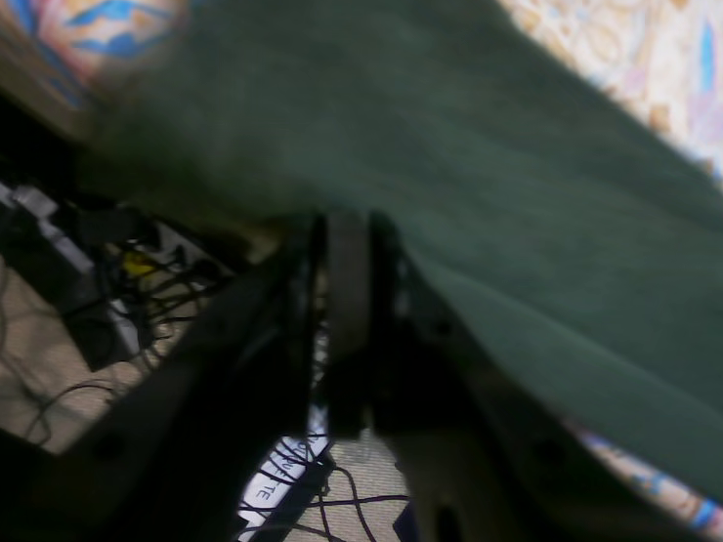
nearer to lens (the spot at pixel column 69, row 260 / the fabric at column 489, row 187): fabric at column 489, row 187
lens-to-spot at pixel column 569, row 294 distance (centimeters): 14.6
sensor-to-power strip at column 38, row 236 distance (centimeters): 71.1
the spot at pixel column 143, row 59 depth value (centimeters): 11.5
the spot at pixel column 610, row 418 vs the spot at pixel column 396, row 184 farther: spot at pixel column 610, row 418
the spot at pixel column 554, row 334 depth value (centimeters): 14.7
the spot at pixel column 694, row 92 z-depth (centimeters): 16.4
